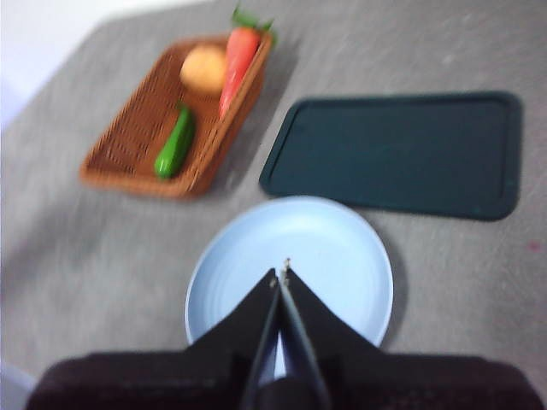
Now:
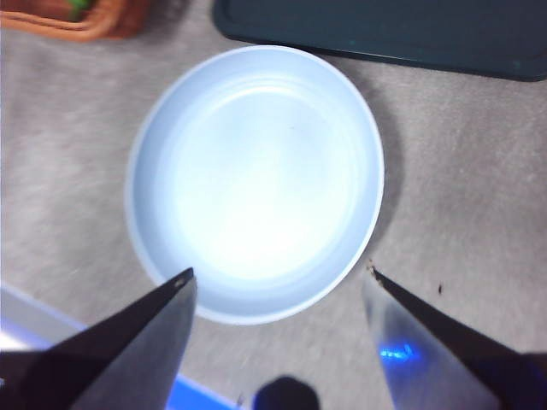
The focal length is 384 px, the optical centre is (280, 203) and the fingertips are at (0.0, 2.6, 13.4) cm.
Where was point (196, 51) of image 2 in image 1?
[246, 204]
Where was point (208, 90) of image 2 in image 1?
[256, 227]
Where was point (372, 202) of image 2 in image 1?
[386, 300]
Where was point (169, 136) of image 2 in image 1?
[223, 261]
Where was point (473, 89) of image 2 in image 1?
[451, 226]
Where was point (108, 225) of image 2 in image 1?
[159, 332]
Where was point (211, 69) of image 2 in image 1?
[260, 212]
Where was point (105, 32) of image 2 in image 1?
[184, 192]
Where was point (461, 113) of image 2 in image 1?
[444, 242]
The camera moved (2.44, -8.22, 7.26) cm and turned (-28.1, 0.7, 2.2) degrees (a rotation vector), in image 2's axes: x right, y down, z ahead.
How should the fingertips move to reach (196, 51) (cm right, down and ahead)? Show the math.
Same point in image 1: (246, 204)
Lens distortion: small
With the camera's turn undone = (246, 204) rotated by (28.1, -0.7, -2.2) degrees = (232, 1)
Parallax in y = 1 - 51 = -50 px
Pixels from centre = 1 - 203 = -202 px
Depth = (focal length × move down - pixels from centre × move ahead) / parallax = (384 × (-8.22) - (-202) × 7.26) / (-50) = (-3156.48 - (-1466.52)) / (-50) = -1689.96 / (-50) = 33.8 cm
Right of the camera = (x - centre x) × depth / focal length = (196 - 280) × 33.8 / 384 = -7.4 cm
Down from the camera = (y - centre y) × depth / focal length = (51 - 203) × 33.8 / 384 = -13.4 cm
Offset = (right, down, depth) - fingertips = (-7.4, -13.4, 33.8) - (0.0, 2.6, 13.4) = (-7.4, -16.0, 20.4) cm
Would closing now pinch that exact spot? no
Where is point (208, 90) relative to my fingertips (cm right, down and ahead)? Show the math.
Same point in image 1: (256, 227)
Lens distortion: small
With the camera's turn undone = (256, 227) rotated by (28.1, -0.7, -2.2) degrees = (246, 29)
Parallax in y = 29 - 90 = -61 px
Pixels from centre = 29 - 203 = -174 px
Depth = (focal length × move down - pixels from centre × move ahead) / parallax = (384 × (-8.22) - (-174) × 7.26) / (-61) = (-3156.48 - (-1263.24)) / (-61) = -1893.24 / (-61) = 31.0 cm
Right of the camera = (x - centre x) × depth / focal length = (208 - 280) × 31.0 / 384 = -5.8 cm
Down from the camera = (y - centre y) × depth / focal length = (90 - 203) × 31.0 / 384 = -9.1 cm
Offset = (right, down, depth) - fingertips = (-5.8, -9.1, 31.0) - (0.0, 2.6, 13.4) = (-5.8, -11.7, 17.6) cm
Would closing now pinch that exact spot? no
